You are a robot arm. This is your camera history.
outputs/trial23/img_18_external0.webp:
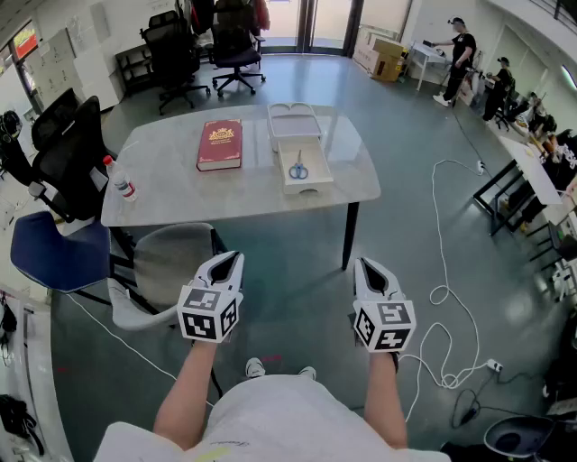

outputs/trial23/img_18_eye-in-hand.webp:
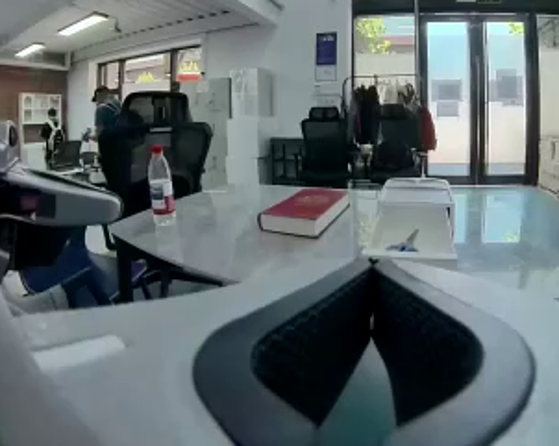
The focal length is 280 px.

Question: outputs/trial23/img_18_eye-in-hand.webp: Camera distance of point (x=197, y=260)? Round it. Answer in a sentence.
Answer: Looking through the camera, point (x=197, y=260) is about 0.7 m away.

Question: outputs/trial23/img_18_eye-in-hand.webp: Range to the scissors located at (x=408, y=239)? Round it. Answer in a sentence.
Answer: The range from the camera to the scissors located at (x=408, y=239) is 0.6 m.

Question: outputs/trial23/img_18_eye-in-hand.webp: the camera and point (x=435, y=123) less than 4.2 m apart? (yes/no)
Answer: Yes.

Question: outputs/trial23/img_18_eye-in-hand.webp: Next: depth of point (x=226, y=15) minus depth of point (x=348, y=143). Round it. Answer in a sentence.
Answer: Relative to the camera, point (x=226, y=15) is deeper than point (x=348, y=143) by 0.6 m.

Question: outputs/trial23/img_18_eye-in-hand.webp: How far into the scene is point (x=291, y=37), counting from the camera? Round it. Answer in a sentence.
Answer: In camera coordinates, point (x=291, y=37) has a depth of 3.2 m.

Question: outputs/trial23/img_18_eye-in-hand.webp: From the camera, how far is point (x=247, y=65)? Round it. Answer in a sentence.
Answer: From the lens, point (x=247, y=65) is about 3.7 m away.

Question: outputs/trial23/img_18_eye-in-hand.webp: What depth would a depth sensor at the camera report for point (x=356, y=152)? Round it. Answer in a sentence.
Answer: From the lens, point (x=356, y=152) is about 3.1 m away.

